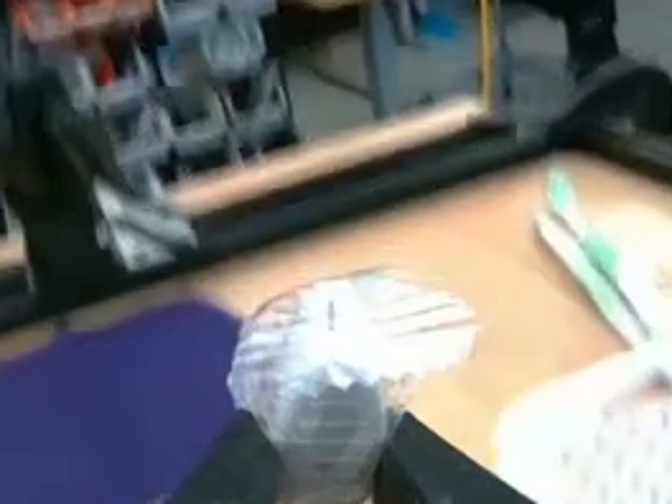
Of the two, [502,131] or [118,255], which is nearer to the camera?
[118,255]

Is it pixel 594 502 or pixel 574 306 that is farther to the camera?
pixel 574 306

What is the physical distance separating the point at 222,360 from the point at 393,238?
16.0 centimetres

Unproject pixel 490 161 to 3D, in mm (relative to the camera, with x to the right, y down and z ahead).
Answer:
(107, -63, 606)

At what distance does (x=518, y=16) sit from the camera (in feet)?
10.444

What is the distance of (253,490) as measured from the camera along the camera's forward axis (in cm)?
7.7

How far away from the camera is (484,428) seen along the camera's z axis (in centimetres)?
36.2

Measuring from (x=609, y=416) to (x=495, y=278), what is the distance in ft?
0.803

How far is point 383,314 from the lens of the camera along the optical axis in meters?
0.109

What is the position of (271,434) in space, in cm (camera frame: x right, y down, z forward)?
(-0.8, 2.1, 9.5)

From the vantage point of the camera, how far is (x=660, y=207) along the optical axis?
523 mm

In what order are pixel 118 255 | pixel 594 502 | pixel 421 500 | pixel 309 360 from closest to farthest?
1. pixel 421 500
2. pixel 309 360
3. pixel 594 502
4. pixel 118 255

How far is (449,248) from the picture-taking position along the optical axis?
521mm

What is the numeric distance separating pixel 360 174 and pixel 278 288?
14.0 cm

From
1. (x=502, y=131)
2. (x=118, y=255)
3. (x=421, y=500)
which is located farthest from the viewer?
(x=502, y=131)

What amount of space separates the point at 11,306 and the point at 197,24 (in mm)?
1666

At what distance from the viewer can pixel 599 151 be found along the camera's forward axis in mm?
602

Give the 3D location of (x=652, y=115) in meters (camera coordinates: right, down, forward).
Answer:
(0.230, -0.099, 0.641)

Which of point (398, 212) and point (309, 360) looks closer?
point (309, 360)

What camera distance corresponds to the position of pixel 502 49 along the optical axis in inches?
137.69

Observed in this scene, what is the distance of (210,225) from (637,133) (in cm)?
32.1

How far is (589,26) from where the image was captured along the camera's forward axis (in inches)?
118.75

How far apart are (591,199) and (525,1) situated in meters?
2.682
